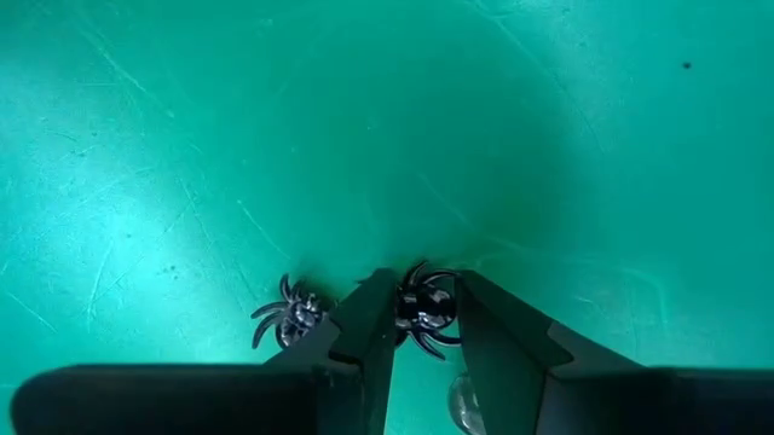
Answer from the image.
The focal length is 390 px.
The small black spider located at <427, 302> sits 1.0 cm from the gripper's fingertips.
